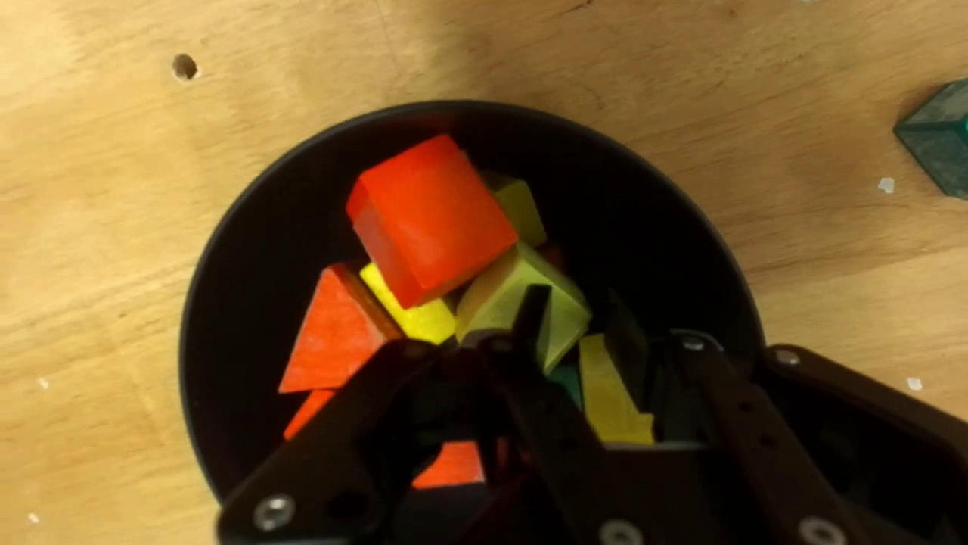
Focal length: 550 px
Would the red block seen at 432,225 go between two walls 22 millimetres apart?
(a) No
(b) Yes
Answer: a
Which one is more in the foreground, the black bowl or the red block seen at 432,225?
(a) the red block
(b) the black bowl
Answer: a
How far from the camera would you say the dark green block seen at 932,131 is?
(a) 337 millimetres
(b) 175 millimetres
Answer: b
camera to the bright yellow block seen at 425,320 distance pls
(a) 174 millimetres
(b) 246 millimetres
Answer: a
Could you estimate how far the yellow-green block seen at 488,305 is from the camera?
(a) 306 millimetres
(b) 156 millimetres
Answer: b
